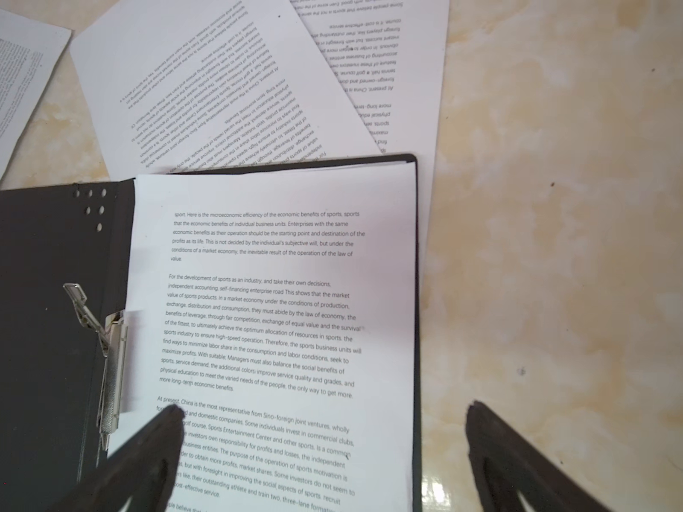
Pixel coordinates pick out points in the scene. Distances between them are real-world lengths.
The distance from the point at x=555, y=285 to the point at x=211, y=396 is 227 mm.
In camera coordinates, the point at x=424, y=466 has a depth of 170 mm.
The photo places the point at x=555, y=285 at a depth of 173 mm.
